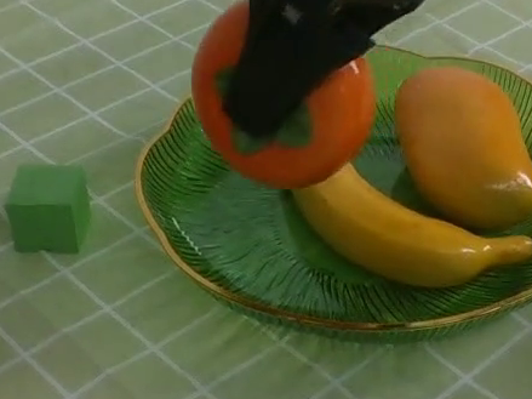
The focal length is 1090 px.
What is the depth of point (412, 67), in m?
0.64
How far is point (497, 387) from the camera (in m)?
0.48
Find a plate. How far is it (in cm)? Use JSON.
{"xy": [242, 245], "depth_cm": 55.2}
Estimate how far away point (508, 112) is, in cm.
57.6
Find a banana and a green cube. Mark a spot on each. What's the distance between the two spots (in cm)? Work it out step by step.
Banana: pixel (404, 245), depth ≈ 51.3 cm
Green cube: pixel (49, 193), depth ≈ 53.7 cm
Offset in the image plane ≈ 17.4 cm
Depth offset = 53.7 - 51.3 = 2.4 cm
Distance = √(offset in the image plane² + depth offset²) = √(17.4² + 2.4²) = 17.6 cm
